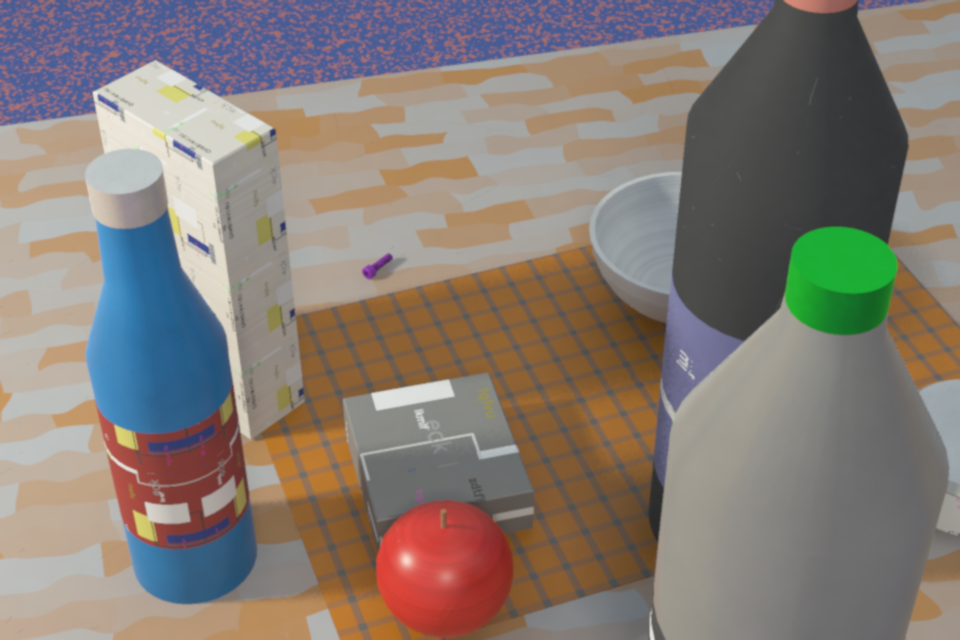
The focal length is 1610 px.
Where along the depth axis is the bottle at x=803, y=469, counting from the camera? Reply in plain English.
Somewhere near 47.5cm.
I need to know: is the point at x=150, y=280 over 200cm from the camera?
No.
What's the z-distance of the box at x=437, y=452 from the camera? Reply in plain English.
I'd estimate 79.4cm.
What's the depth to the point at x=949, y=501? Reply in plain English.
The depth is 77.2cm.
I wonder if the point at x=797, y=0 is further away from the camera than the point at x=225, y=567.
No.
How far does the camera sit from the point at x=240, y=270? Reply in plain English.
77.0cm from the camera.
